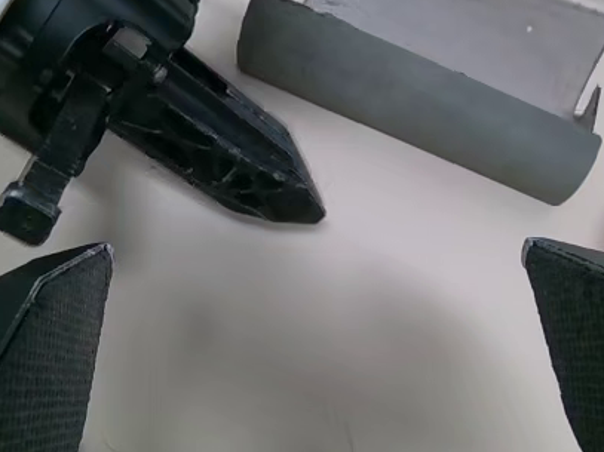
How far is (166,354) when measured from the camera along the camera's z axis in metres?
0.163

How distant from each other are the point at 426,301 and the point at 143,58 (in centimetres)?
11.7

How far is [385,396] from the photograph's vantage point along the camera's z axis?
6.70 inches

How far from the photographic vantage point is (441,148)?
24.6 cm

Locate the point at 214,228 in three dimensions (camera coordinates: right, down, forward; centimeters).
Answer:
(-3.0, 0.1, 19.7)

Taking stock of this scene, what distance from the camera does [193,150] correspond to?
0.577 feet

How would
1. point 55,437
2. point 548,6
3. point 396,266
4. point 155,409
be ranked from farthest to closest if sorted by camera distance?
point 548,6 > point 396,266 > point 155,409 > point 55,437

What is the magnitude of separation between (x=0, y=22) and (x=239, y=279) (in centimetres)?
9.9

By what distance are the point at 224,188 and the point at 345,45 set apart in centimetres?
8.7

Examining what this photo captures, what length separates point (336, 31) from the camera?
23.5cm

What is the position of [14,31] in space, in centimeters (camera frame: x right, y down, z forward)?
(-6.6, -4.4, 12.9)

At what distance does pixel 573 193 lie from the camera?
0.776 ft

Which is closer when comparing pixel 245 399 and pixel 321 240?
pixel 245 399

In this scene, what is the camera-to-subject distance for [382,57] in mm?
232

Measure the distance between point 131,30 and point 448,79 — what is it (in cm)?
12.9

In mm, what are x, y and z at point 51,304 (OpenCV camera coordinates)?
(-33, 10, 74)

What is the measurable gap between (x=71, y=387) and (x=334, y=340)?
108mm

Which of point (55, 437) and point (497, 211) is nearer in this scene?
point (55, 437)

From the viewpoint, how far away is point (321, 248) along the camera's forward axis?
20.3cm

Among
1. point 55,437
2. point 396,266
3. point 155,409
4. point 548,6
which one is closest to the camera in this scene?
point 55,437

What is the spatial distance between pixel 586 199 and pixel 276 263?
0.469ft

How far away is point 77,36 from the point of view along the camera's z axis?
0.438 ft

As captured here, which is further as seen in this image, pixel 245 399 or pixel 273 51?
pixel 273 51
